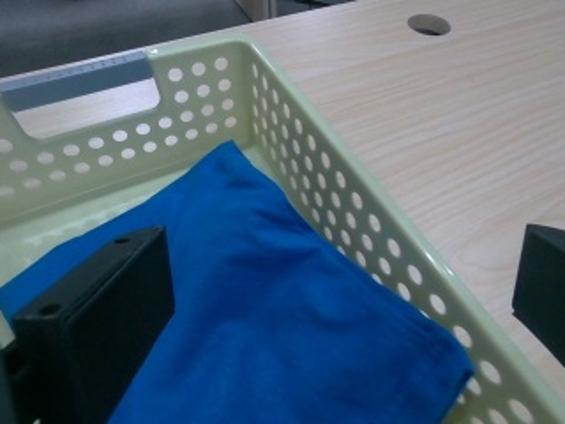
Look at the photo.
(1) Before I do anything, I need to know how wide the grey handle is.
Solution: 16 mm
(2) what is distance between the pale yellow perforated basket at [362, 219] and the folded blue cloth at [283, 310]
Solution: 59 mm
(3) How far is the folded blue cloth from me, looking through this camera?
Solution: 189 mm
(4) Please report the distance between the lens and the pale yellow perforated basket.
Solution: 185 mm
